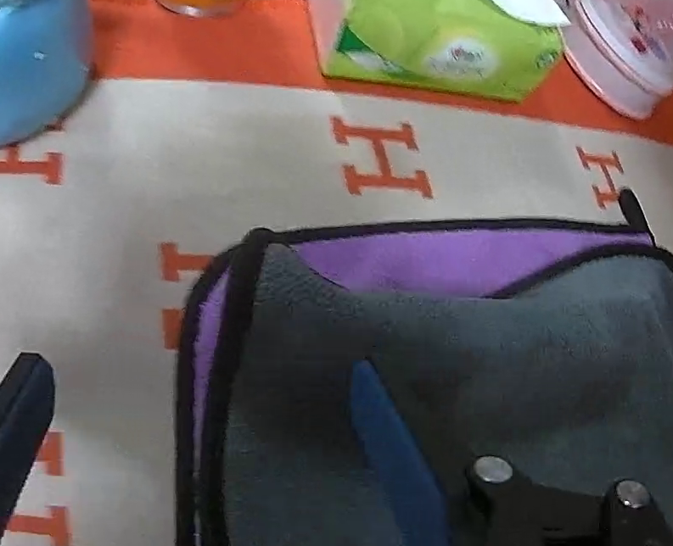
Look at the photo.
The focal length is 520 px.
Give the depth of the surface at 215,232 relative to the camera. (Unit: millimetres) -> around 212 millimetres
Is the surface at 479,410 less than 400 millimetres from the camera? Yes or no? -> yes
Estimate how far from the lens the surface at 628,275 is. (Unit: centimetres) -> around 26.0 centimetres
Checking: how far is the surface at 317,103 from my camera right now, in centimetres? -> around 25.4 centimetres
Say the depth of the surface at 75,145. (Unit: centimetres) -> around 20.4 centimetres
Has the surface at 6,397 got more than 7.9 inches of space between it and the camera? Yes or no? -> no
